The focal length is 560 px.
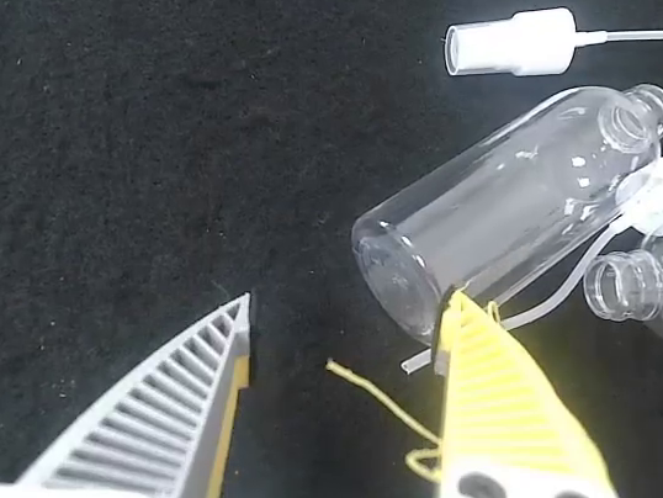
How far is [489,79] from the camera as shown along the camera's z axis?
0.692 ft

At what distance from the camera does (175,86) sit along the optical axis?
0.197 m

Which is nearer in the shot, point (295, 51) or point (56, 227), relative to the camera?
point (56, 227)

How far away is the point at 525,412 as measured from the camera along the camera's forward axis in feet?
0.318

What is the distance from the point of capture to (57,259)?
0.168m

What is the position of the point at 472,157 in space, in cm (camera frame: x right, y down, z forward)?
(4.0, -2.6, 16.1)

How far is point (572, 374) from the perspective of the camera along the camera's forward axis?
17.0cm

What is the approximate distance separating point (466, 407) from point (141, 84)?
0.157m

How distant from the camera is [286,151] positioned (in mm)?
191

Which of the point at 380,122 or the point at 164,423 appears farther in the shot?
the point at 380,122

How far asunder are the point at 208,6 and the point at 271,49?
32mm

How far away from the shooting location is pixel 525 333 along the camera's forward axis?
0.571 feet

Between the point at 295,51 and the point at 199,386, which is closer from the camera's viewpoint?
the point at 199,386

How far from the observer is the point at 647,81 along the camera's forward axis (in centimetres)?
21.9

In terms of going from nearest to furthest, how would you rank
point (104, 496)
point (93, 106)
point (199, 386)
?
1. point (104, 496)
2. point (199, 386)
3. point (93, 106)

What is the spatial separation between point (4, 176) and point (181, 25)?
0.084 m

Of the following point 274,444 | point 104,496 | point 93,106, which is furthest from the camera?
point 93,106

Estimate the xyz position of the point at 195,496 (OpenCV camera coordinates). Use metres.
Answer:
(-0.020, 0.036, 0.083)

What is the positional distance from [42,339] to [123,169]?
0.059 metres

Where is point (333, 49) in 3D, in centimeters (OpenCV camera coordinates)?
(0.1, -7.5, 21.0)

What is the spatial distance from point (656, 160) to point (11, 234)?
0.653 ft

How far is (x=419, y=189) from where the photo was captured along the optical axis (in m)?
0.155

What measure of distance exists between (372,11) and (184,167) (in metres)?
0.099
